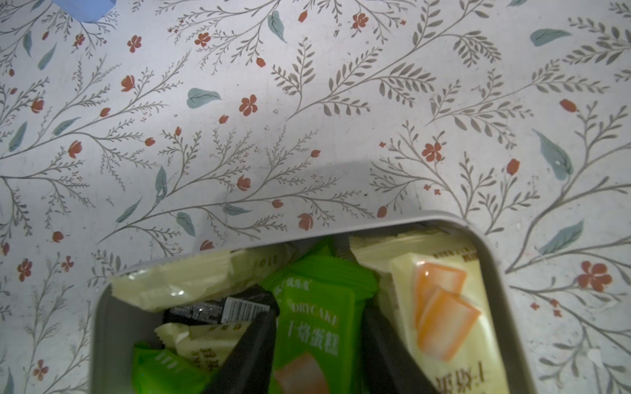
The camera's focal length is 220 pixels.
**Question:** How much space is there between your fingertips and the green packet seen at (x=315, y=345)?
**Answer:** 1.3 centimetres

